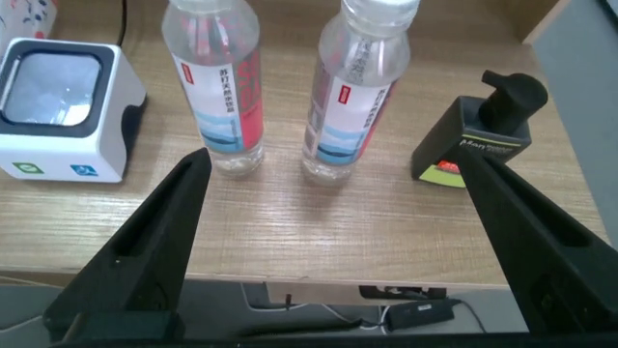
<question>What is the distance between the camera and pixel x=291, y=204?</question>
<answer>31.2 cm.</answer>
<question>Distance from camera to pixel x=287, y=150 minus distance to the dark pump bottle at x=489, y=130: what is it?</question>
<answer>9.1 cm.</answer>
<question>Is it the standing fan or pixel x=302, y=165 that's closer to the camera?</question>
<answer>Standing fan not visible.</answer>
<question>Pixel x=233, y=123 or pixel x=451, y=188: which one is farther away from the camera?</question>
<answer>Pixel x=451, y=188.</answer>
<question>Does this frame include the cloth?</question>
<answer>No.</answer>
